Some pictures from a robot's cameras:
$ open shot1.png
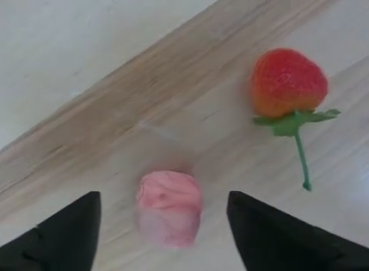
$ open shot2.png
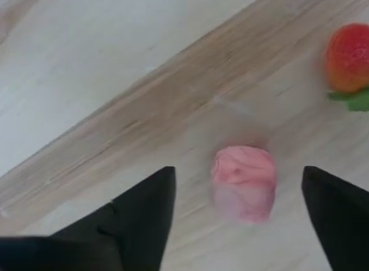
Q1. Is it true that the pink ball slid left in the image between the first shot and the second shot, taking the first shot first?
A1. no

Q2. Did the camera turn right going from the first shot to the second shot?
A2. no

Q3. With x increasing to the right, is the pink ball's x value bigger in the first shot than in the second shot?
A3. no

